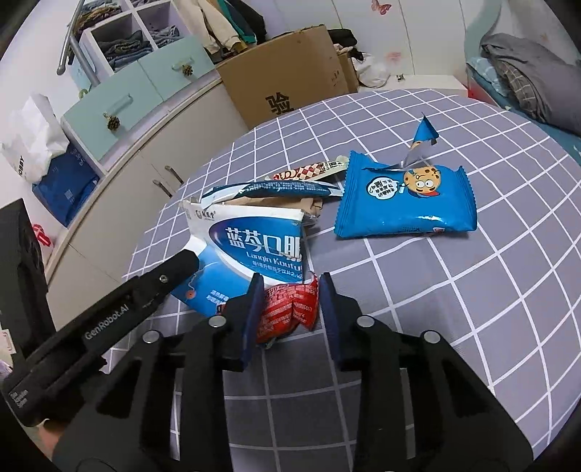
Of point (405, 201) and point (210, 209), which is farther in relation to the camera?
point (210, 209)

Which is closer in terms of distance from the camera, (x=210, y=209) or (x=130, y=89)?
(x=210, y=209)

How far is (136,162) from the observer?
1.940 ft

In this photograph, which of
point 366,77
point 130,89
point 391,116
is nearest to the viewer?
point 391,116

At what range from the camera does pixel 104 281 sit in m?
0.501

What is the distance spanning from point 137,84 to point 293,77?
626 millimetres

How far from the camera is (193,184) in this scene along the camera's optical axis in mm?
295

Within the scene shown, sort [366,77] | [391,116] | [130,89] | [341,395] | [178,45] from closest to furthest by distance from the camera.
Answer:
[341,395] < [391,116] < [130,89] < [178,45] < [366,77]

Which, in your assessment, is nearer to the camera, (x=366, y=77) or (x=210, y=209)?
(x=210, y=209)

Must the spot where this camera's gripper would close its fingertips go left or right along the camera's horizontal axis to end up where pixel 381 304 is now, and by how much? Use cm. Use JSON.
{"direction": "right", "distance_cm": 4.8}

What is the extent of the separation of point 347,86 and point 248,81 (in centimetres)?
48.7

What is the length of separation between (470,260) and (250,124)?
107.7 cm

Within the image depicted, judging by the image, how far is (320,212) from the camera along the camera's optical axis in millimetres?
168

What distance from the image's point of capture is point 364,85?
1.082 m

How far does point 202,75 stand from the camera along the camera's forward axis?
843mm

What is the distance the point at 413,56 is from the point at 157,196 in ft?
5.167

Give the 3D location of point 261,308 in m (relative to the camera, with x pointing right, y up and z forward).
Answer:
(-0.014, -0.042, 0.104)

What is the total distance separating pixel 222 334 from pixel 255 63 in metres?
0.959

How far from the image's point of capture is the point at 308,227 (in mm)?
164

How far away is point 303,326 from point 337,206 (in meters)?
0.090

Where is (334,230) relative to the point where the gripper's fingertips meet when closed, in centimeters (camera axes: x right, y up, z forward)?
(2.7, 3.2, 1.1)

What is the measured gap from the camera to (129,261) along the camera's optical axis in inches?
9.62

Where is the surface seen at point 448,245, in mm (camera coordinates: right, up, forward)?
(96, -14, 112)

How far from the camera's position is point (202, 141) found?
2.698ft

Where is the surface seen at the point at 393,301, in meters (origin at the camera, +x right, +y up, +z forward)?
(0.056, -0.043, 0.107)

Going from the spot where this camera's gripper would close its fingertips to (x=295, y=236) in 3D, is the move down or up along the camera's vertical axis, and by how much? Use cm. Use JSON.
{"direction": "up", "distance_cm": 2.9}

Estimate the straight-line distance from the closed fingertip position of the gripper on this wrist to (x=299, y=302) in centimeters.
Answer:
1.6
